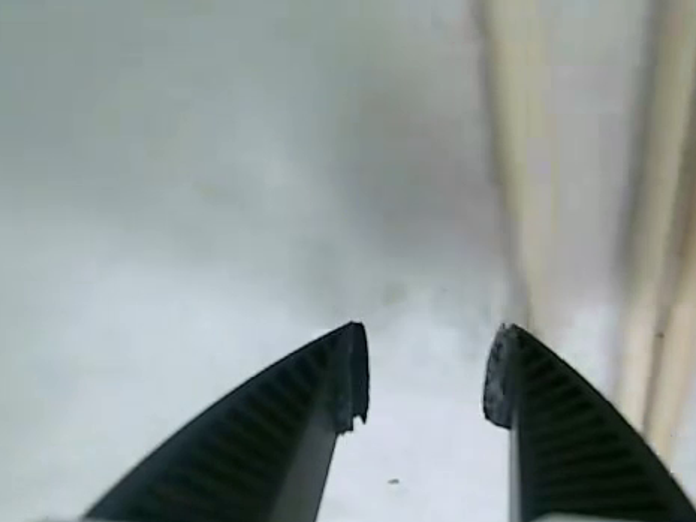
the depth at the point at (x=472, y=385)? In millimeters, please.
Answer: roughly 156 mm
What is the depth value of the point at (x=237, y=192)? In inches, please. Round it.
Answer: roughly 5 in
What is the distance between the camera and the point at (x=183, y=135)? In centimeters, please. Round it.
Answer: roughly 12 cm
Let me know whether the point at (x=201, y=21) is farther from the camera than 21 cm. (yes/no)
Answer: no
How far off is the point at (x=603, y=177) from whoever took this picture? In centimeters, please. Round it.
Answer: roughly 13 cm
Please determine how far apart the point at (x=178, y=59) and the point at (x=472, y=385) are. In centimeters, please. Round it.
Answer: roughly 9 cm
